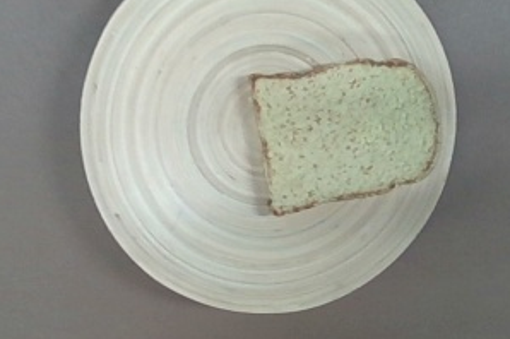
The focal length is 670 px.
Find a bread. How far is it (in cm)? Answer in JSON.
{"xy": [348, 130], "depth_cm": 53.5}
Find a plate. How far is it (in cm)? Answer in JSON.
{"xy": [254, 2], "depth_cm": 52.5}
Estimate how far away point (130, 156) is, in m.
0.53
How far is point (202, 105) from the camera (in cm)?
54.5
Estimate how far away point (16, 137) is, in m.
0.55
